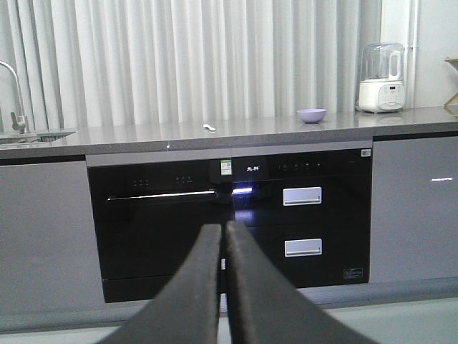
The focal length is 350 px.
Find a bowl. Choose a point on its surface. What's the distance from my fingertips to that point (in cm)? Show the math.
Where the fingertips would meet: pixel (221, 245), depth: about 12.0 cm
Bowl: pixel (309, 115), depth: about 161.7 cm
Ahead = object depth - fingertip depth = 161.7 - 12.0 = 149.7 cm
Right of the fingertips: about 40.2 cm
Down from the fingertips: about -22.0 cm
Distance = sqrt(ahead^2 + right^2 + down^2) = sqrt(149.7^2 + 40.2^2 + (-22.0)^2) = 156.6 cm
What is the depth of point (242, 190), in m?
1.483
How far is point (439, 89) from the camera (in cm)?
205.4
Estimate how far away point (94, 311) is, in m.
1.566
